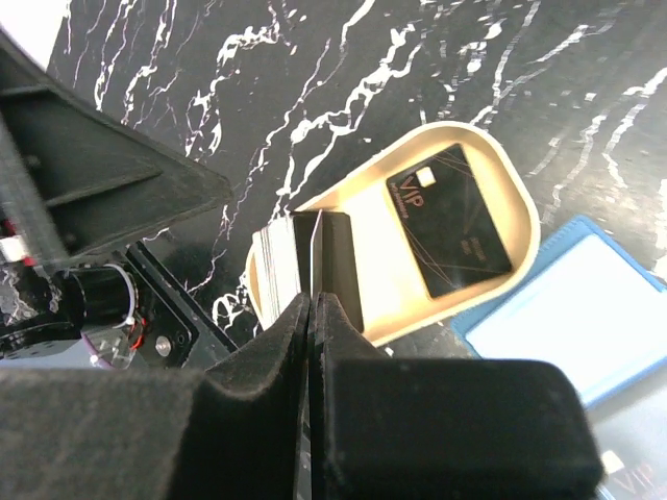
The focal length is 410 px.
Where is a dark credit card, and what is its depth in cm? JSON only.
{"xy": [456, 247], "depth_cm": 25.4}
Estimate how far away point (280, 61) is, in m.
0.32
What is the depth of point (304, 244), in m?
0.26
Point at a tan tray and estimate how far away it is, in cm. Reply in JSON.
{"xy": [397, 304], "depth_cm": 28.2}
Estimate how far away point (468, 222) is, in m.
0.25
